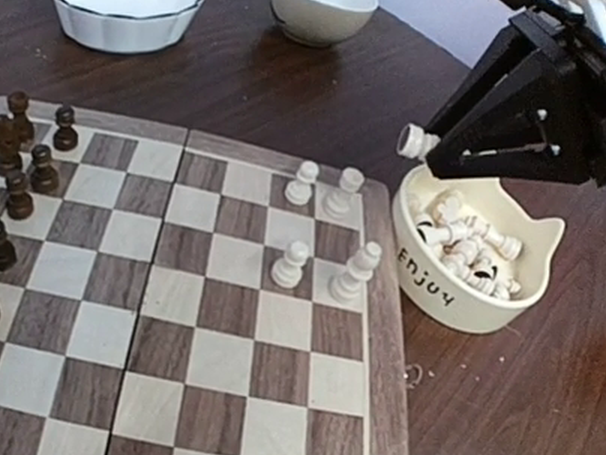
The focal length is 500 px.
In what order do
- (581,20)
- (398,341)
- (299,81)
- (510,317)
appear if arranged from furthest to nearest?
(299,81) > (510,317) > (398,341) > (581,20)

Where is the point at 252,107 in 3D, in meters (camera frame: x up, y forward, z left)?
(0.100, 0.411, 0.040)

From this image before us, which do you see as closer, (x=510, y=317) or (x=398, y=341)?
(x=398, y=341)

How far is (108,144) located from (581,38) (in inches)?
10.49

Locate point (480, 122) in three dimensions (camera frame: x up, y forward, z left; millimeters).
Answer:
(50, 224, -83)

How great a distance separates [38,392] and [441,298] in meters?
0.239

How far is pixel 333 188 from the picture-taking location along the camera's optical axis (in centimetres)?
33.1

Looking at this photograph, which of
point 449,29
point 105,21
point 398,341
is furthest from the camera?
point 449,29

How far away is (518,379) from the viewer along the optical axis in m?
0.318

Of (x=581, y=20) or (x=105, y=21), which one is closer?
(x=581, y=20)

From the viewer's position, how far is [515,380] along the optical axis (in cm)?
31.6

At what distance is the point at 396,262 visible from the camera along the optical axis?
0.330 m

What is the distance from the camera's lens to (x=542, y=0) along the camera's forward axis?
0.194 meters

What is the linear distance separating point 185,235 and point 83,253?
57 mm

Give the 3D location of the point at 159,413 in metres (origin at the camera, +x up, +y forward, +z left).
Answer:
(-0.081, 0.203, 0.062)

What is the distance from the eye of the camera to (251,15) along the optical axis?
52.8cm

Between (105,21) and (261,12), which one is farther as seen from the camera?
(261,12)

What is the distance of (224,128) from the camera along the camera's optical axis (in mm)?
382

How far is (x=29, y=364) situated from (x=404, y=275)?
9.10 inches

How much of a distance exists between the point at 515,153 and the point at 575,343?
215 mm

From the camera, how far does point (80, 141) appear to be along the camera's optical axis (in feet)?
0.958

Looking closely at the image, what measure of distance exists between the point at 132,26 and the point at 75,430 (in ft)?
1.054

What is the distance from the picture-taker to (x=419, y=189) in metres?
0.373
